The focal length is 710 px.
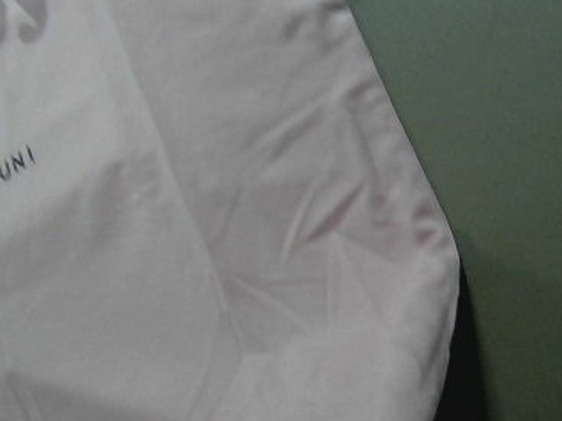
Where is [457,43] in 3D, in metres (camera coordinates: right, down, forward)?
(0.085, -0.081, 0.334)

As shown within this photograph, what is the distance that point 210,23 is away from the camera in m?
0.39

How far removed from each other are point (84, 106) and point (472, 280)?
239 millimetres

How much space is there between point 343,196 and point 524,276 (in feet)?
0.30

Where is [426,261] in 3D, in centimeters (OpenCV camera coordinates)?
(6.6, 2.3, 31.8)

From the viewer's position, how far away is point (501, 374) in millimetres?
301

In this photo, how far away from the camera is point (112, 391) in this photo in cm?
36.8

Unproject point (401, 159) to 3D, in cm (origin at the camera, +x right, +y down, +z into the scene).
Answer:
(5.8, -2.4, 33.4)

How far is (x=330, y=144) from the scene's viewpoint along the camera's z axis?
351mm

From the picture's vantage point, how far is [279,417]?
0.33m

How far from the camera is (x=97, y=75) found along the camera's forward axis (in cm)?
41.3

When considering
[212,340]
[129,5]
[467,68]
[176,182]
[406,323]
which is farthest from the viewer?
[129,5]

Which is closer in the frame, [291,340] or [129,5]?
[291,340]

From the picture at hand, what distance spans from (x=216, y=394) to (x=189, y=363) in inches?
0.84

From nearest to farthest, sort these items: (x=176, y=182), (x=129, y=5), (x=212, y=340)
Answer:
(x=212, y=340) → (x=176, y=182) → (x=129, y=5)

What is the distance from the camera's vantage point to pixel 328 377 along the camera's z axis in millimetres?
319

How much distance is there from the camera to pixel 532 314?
0.985ft

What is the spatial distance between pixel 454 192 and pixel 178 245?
0.14m

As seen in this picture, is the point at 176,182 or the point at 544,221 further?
the point at 176,182

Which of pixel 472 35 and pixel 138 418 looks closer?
pixel 472 35

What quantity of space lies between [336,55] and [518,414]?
0.19 meters

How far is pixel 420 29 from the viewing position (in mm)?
343

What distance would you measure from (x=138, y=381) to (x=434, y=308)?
15.6 centimetres
